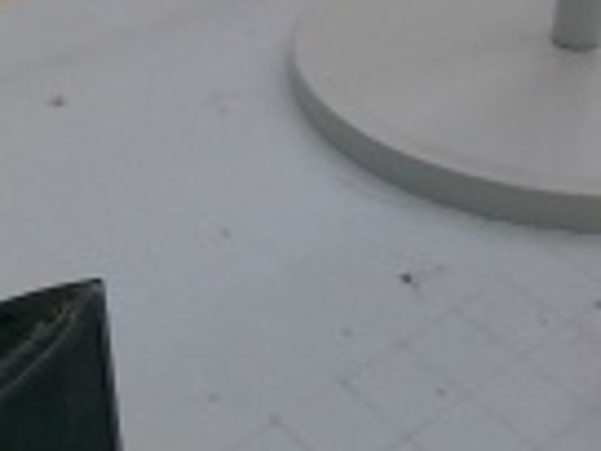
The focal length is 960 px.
- From the camera, how far is pixel (536, 227) (centimeters)?
- It's roughly 28.3cm from the lens.
- Estimate how far from the lens pixel (28, 333) is. (Unit: centimeters)
- It's 8.8cm away.
- Need the farther of pixel (11, 11) and pixel (245, 258) from the camera.
- pixel (11, 11)
- In the actual world, pixel (33, 373) is how far from pixel (536, 227) (centimeters)?
- The distance is about 22.1cm.
- depth from camera for pixel (439, 298)
(Unit: centimeters)
- The depth is 26.0cm.
- In terms of distance from the camera, does pixel (33, 373) exceed pixel (475, 50)?
- no
